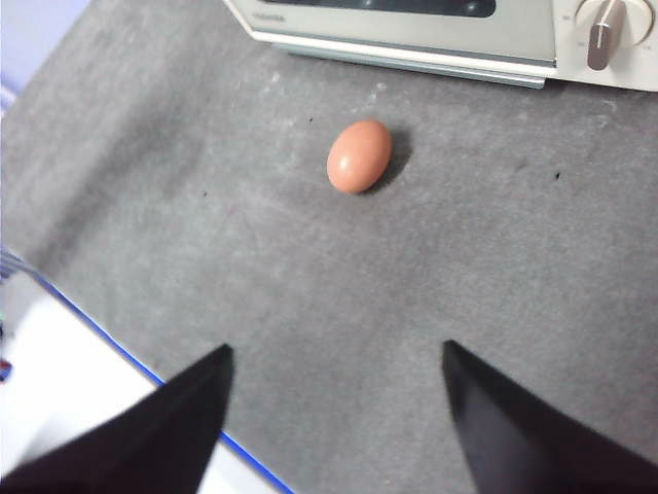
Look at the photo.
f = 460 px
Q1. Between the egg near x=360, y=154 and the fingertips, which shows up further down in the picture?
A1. The fingertips.

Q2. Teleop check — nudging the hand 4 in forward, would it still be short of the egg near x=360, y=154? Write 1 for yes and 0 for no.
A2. 1

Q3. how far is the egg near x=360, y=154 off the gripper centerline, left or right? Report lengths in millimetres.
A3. 16 mm right.

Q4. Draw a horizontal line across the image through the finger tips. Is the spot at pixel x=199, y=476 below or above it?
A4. Below.

